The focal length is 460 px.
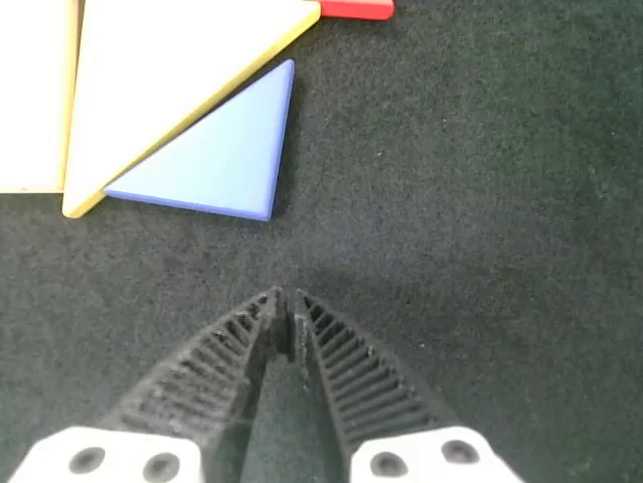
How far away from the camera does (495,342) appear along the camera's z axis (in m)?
0.14

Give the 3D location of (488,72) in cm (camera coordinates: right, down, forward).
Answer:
(5.0, -5.1, 13.8)

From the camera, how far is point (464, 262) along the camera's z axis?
135 millimetres

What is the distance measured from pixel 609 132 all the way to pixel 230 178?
0.11 meters

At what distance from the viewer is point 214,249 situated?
135mm

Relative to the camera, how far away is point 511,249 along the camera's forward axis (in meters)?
0.14

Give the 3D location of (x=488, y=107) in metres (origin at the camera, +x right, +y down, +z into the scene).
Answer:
(0.050, -0.040, 0.137)

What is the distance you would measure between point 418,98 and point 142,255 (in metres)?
0.10

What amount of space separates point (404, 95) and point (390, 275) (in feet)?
0.18

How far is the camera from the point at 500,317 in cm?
13.5

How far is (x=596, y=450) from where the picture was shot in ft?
0.44

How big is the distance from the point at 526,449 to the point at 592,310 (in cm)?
4.4

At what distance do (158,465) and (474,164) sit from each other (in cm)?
11.2

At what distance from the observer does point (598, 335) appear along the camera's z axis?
135 mm

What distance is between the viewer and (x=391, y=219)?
0.443 feet

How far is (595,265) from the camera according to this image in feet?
0.45

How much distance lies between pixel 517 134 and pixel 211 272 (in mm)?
100

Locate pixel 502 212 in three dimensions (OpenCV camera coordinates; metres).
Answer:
(0.053, -0.008, 0.136)
